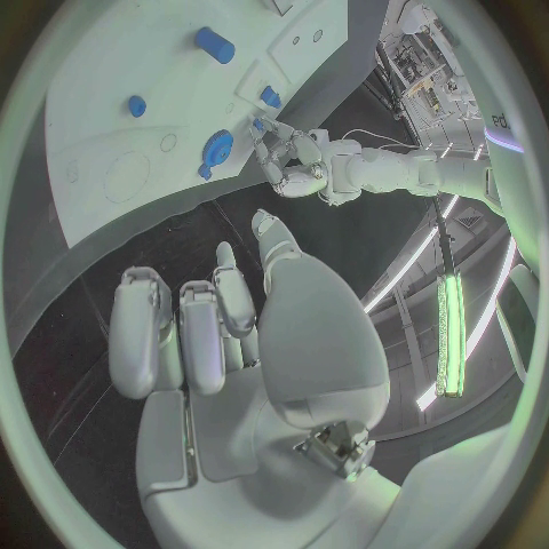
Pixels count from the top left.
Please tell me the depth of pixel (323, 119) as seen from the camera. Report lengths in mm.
Around 512 millimeters.
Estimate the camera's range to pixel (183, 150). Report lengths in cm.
The depth is 17.7 centimeters.
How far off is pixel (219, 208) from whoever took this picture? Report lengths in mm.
About 1019 millimeters from the camera.
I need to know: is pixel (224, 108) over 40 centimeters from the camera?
no
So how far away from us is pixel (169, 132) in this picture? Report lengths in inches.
I'd say 5.2 inches.
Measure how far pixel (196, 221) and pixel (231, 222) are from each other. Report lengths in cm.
It comes to 25.4 centimeters.
